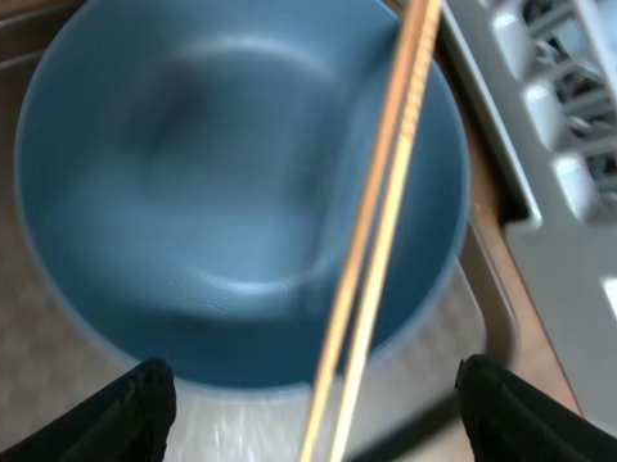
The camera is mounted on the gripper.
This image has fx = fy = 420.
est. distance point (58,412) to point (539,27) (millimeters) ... 301
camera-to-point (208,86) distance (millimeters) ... 222
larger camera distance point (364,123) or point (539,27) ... point (364,123)
